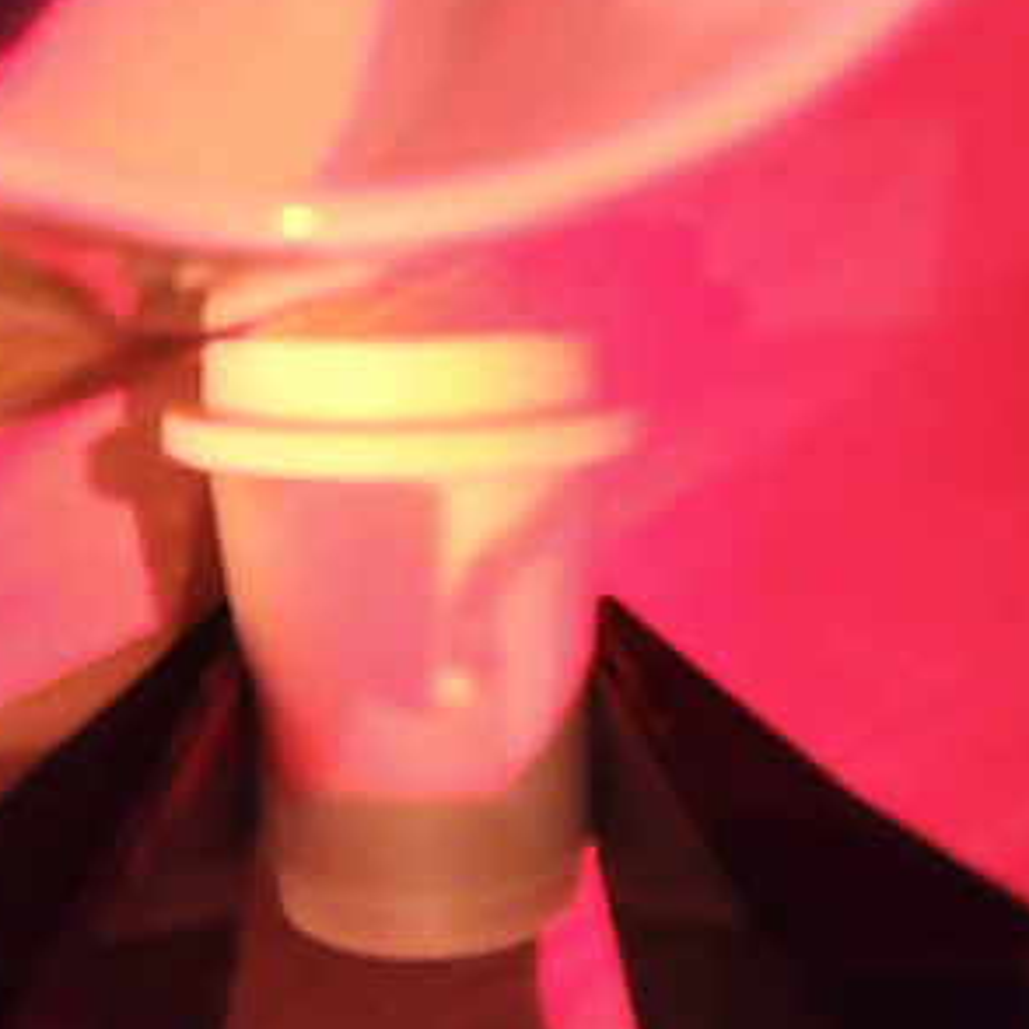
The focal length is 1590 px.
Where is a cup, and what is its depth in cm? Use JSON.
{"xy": [397, 481], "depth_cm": 10.1}
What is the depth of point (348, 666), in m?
0.108
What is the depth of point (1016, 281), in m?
0.159
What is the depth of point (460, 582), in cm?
10.5
